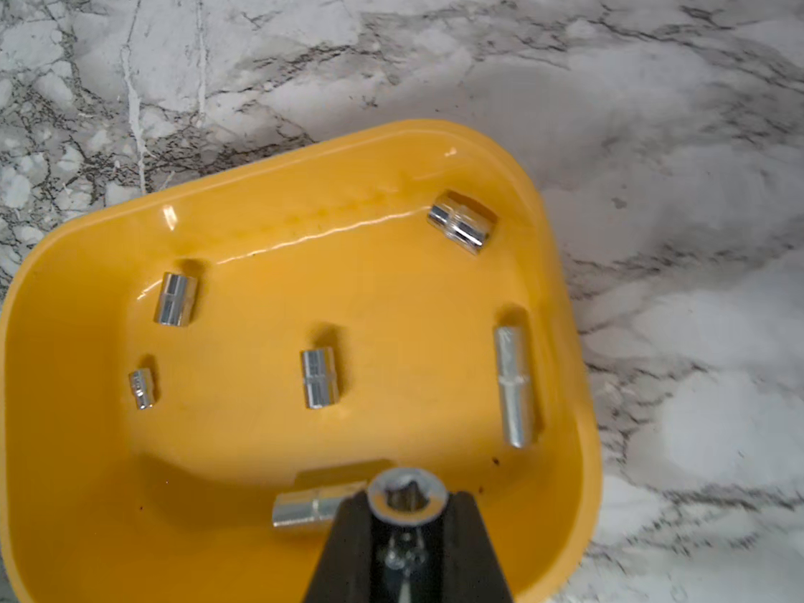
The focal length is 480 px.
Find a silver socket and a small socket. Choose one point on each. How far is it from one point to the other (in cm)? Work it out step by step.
Silver socket: at (179, 286), depth ≈ 25.3 cm
Small socket: at (318, 361), depth ≈ 23.0 cm
Difference in the image plane ≈ 8.3 cm
Depth difference = 25.3 − 23.0 = 2.3 cm
Straight-line distance = √(difference in the image plane² + depth difference²) = √(8.3² + 2.3²) = 8.6 cm
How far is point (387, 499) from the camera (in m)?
0.081
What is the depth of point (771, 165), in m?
0.208
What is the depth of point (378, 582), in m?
0.072
